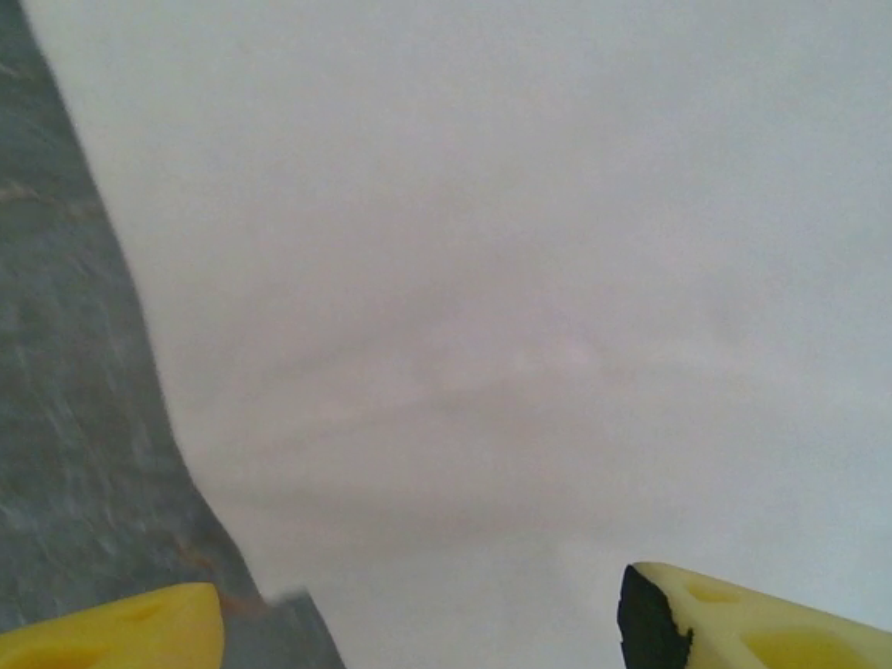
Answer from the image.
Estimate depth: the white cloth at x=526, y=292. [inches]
approximately 5.5 in
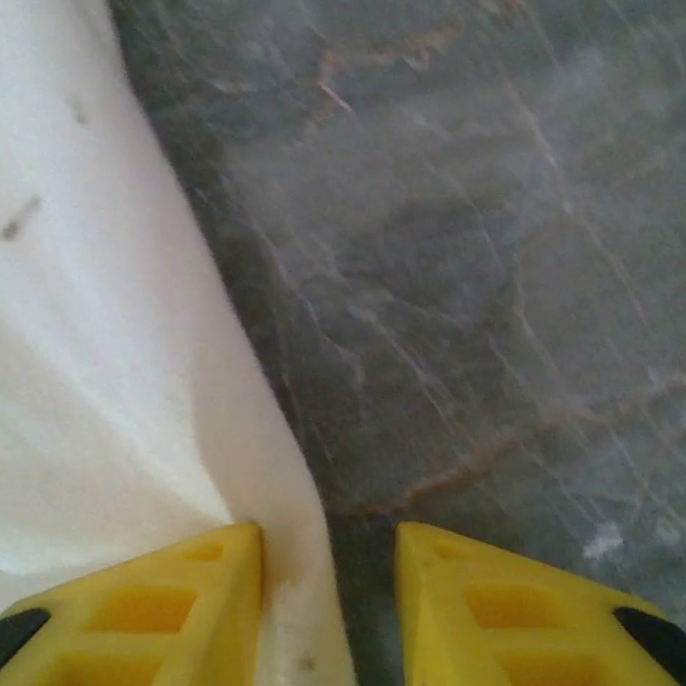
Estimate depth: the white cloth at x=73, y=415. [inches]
approximately 3.9 in
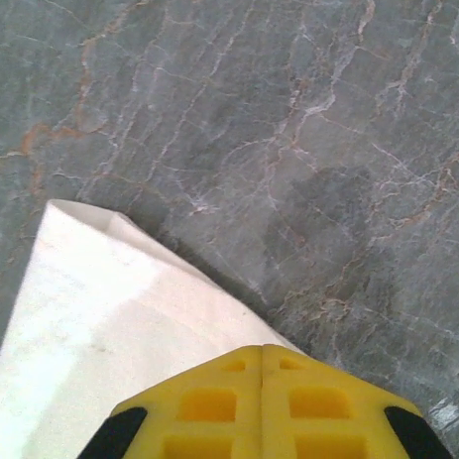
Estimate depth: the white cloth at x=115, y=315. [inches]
approximately 6.2 in
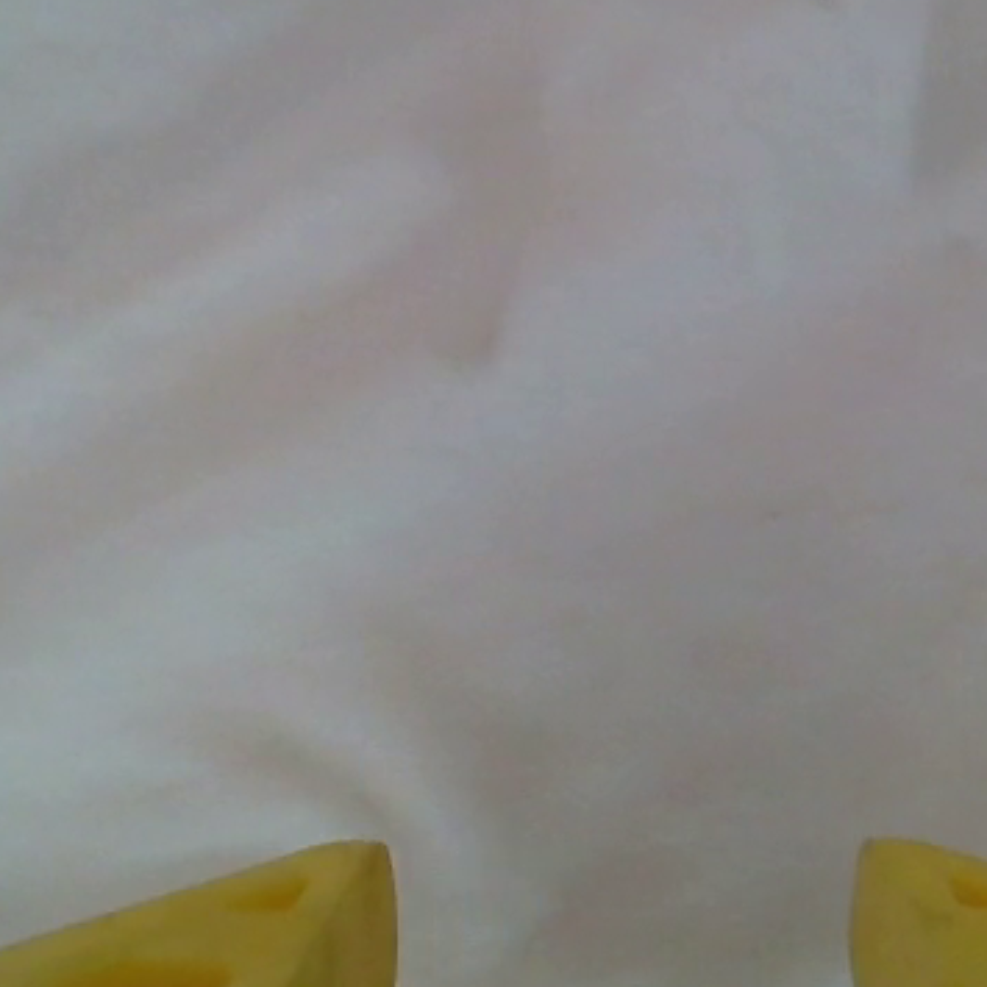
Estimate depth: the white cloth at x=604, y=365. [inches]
approximately 4.9 in
